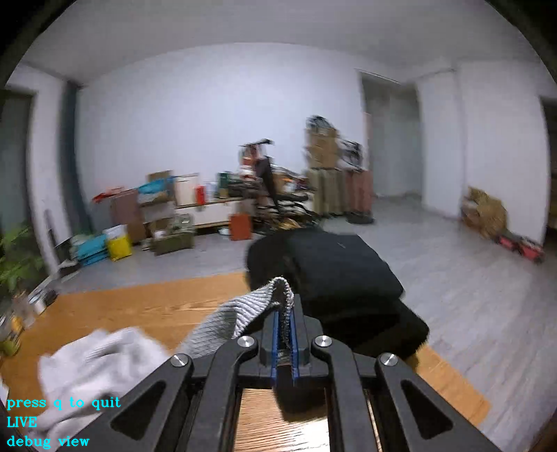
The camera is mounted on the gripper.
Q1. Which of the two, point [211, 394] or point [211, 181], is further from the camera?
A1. Point [211, 181]

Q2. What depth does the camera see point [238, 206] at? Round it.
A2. 233 cm

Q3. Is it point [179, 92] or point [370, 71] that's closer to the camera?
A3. Point [179, 92]

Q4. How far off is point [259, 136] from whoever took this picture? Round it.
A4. 235 cm

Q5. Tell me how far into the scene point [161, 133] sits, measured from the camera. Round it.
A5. 202 cm

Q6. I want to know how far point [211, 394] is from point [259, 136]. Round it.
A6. 265 cm

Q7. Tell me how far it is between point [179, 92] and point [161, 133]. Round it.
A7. 57 cm

